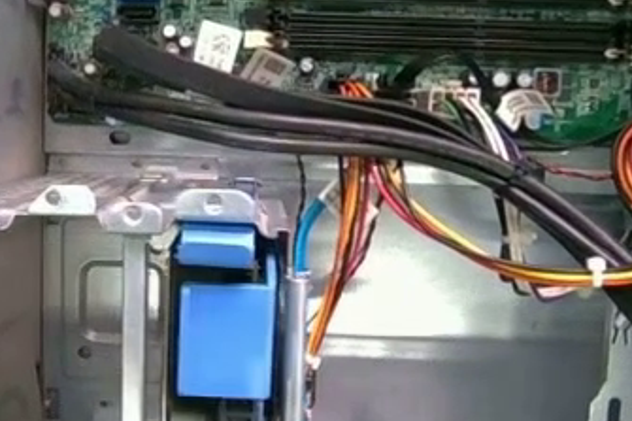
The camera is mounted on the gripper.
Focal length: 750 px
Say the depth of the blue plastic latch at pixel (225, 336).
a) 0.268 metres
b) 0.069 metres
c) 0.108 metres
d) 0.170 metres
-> d
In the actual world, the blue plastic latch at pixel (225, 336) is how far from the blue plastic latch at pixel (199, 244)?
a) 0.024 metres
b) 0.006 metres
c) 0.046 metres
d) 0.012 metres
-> a
